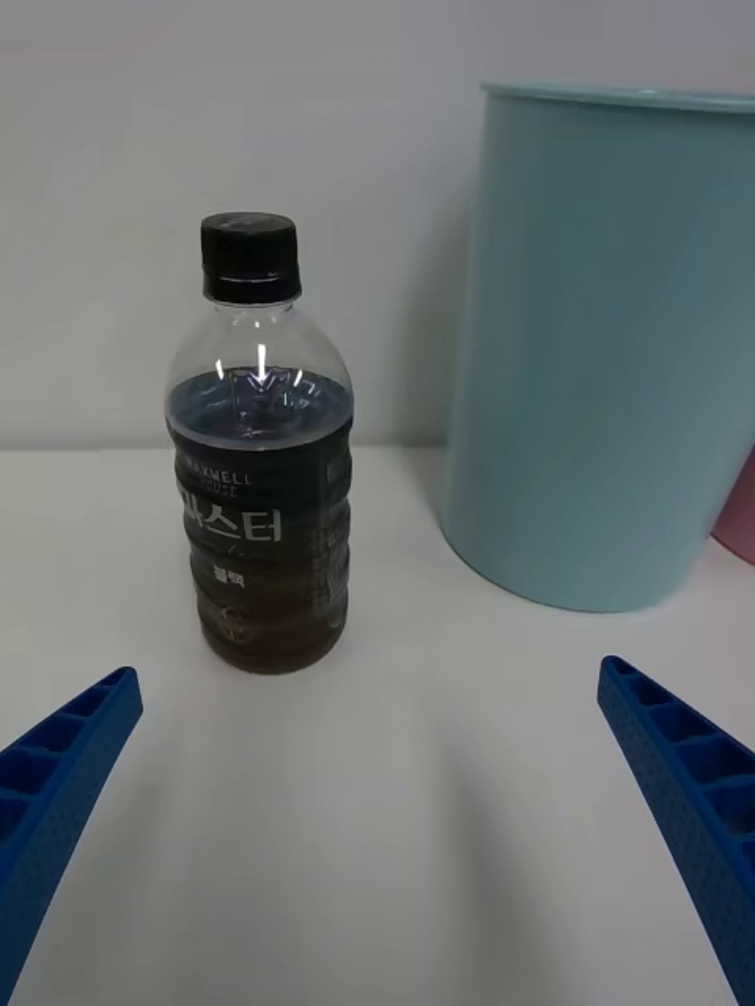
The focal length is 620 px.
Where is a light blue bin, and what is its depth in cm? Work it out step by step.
Pixel: (607, 338)
Opposite edges: (584, 612), (636, 91)
Span in pixels = √((636 - 584)² + (612 - 91)²) = 524 px
True span ≈ 22.6 cm
Depth = focal length × true span / span in pixels = 620 × 22.6 / 524 = 26.7 cm
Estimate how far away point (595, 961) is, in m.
0.183
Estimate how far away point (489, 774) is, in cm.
23.6
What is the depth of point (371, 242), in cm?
37.6
